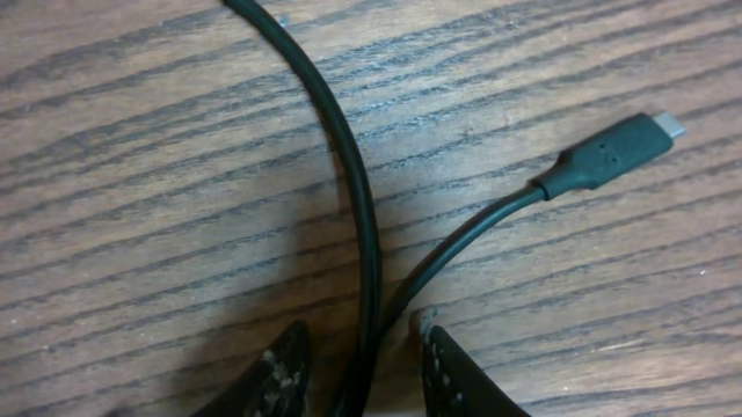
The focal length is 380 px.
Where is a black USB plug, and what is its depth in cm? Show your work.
Pixel: (634, 140)
Edge pixels: (597, 133), (619, 175)
Apparent size = sqrt((619 - 597)^2 + (175 - 133)^2) = 47 px
Physical size: about 1.3 cm
Depth = focal length * physical size / apparent size = 380 * 1.3 / 47 = 10.5 cm
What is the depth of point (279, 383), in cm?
6.7
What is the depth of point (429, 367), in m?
0.086
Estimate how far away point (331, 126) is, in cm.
9.7
